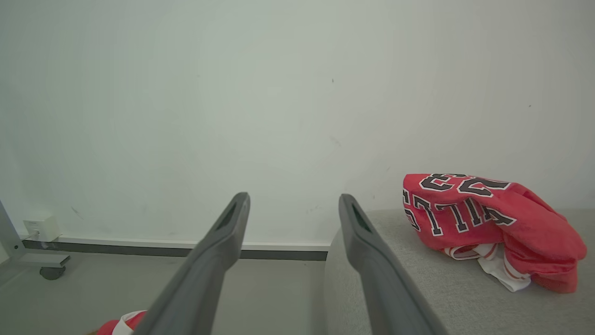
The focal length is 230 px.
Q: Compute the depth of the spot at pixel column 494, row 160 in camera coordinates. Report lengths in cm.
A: 64.6 centimetres
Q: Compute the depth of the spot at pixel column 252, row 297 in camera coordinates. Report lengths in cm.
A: 67.7 centimetres
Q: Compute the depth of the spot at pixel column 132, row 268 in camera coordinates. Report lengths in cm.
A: 78.2 centimetres
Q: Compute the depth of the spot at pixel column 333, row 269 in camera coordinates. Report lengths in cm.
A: 44.0 centimetres
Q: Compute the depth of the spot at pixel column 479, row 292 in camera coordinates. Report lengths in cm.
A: 25.9 centimetres
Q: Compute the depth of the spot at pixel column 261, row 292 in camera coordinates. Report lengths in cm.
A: 69.5 centimetres
